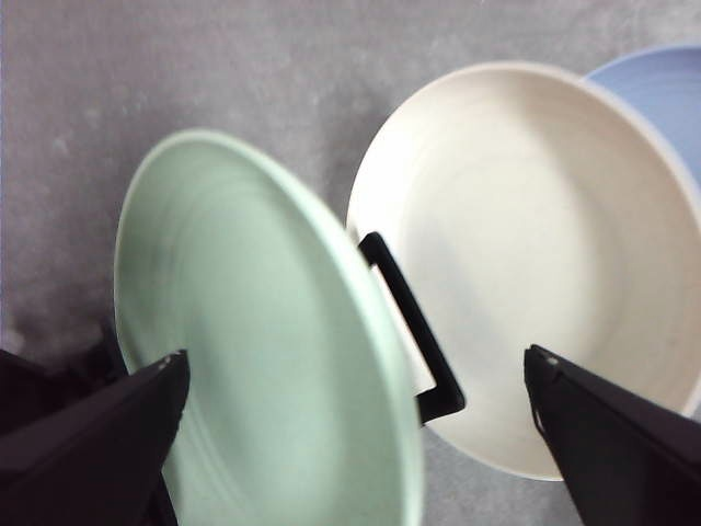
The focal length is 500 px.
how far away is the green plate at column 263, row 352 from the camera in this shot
19.6 cm
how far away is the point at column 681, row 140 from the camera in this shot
32.0 cm
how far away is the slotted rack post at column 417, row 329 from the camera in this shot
27.0 cm
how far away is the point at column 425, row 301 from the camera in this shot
30.6 cm
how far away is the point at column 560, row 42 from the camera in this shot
52.3 cm
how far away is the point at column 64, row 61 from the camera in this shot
36.3 cm
